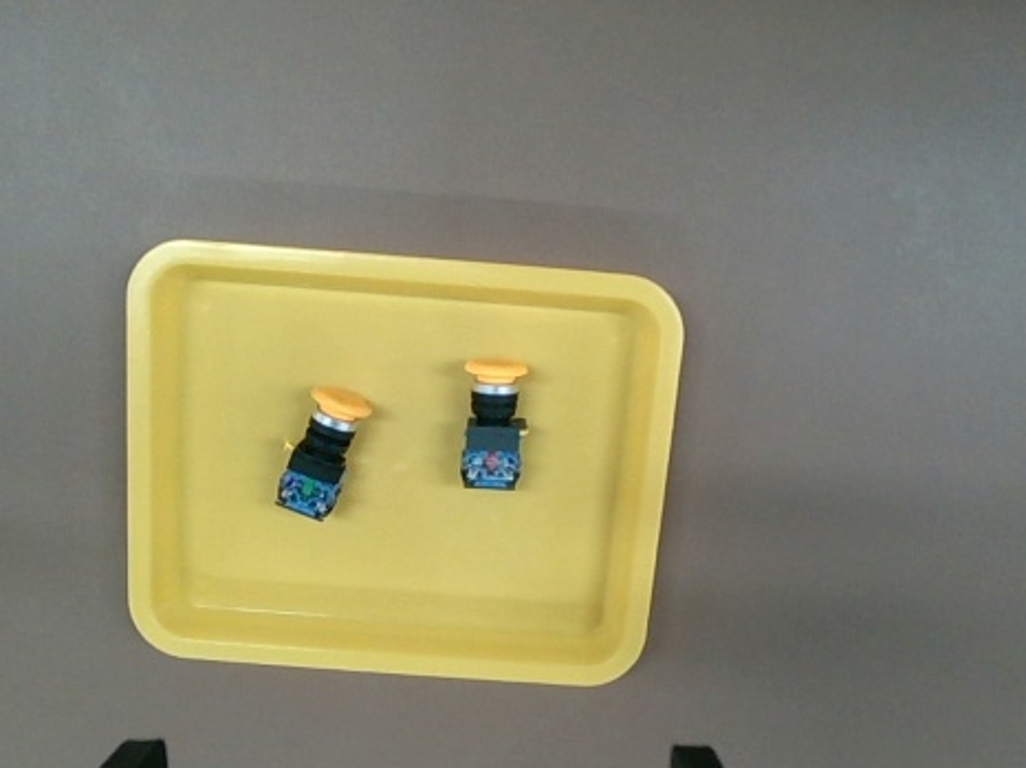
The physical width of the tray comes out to 33.9cm.
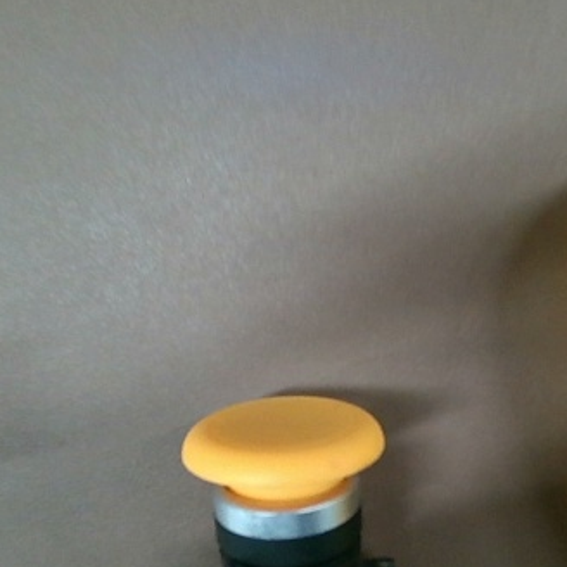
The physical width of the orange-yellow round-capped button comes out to 3.9cm.
